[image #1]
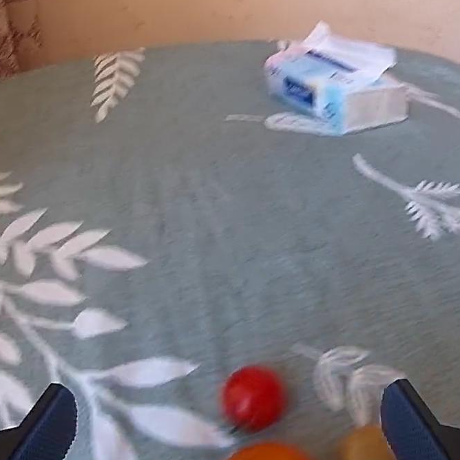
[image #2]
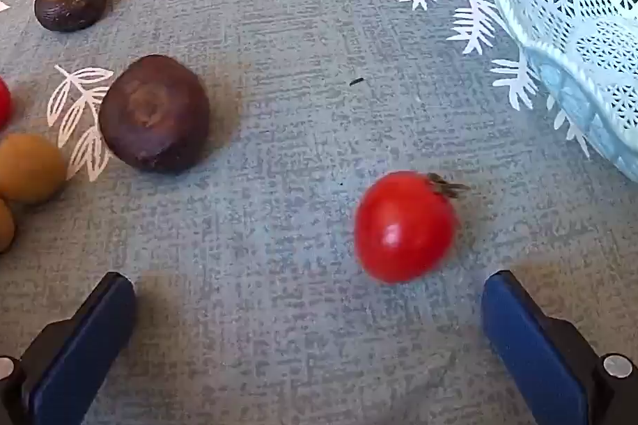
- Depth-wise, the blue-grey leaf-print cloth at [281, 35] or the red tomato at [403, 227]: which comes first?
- The red tomato
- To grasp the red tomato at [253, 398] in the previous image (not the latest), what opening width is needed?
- 1 inch
